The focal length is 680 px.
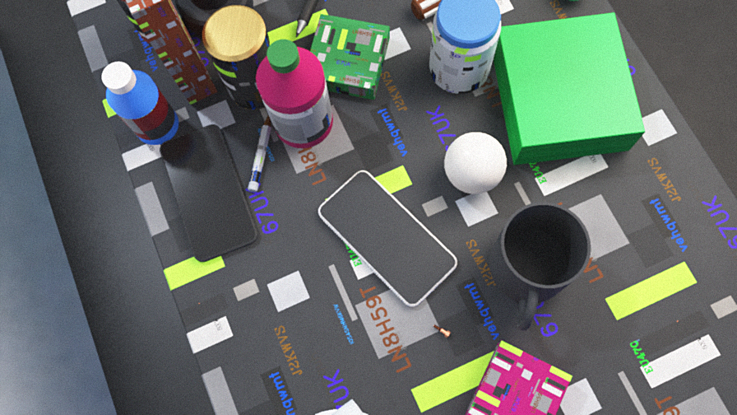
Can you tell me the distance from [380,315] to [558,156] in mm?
267

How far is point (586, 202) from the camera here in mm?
761

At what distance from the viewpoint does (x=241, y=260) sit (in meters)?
0.756

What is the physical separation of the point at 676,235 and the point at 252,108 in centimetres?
49.8

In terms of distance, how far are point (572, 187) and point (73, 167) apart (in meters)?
1.151

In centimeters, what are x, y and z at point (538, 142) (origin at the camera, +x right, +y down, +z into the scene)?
(18.0, -6.9, 72.5)

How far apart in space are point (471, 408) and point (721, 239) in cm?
33.4

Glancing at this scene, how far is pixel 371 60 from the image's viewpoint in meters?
0.792

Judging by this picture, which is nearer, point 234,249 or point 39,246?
point 234,249

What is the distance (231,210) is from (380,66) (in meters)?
0.239

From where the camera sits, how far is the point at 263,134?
0.789m

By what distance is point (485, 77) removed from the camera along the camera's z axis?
31.16 inches

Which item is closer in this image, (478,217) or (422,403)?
(422,403)

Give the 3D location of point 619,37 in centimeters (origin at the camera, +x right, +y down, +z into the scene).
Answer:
(27.9, -18.9, 75.8)

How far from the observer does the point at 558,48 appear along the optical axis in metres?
0.757

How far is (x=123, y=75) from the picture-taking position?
0.692m

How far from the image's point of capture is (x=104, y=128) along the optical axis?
1.532 metres

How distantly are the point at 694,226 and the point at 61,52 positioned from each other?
1.419 m

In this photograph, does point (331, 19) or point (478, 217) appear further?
point (331, 19)

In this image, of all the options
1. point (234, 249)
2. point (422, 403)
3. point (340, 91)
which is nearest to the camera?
point (422, 403)

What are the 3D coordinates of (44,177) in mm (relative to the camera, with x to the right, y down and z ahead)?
(-712, -66, 1502)

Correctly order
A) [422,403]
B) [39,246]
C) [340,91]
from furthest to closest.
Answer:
[39,246]
[340,91]
[422,403]

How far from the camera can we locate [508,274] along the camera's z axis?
66.9cm
